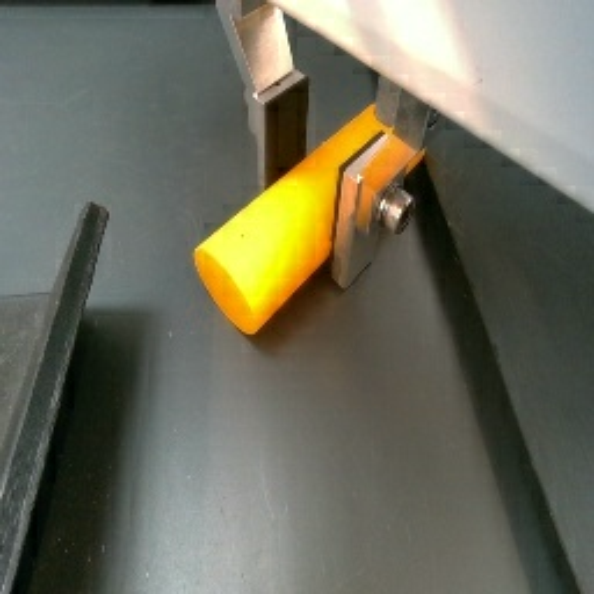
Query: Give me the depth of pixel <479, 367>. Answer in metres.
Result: ~0.124 metres
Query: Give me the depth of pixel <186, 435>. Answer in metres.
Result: ~0.112 metres
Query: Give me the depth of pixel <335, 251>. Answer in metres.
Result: ~0.133 metres
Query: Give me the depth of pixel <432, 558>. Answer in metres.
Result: ~0.097 metres
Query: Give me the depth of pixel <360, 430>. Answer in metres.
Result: ~0.114 metres
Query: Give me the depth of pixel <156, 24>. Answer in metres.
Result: ~0.245 metres
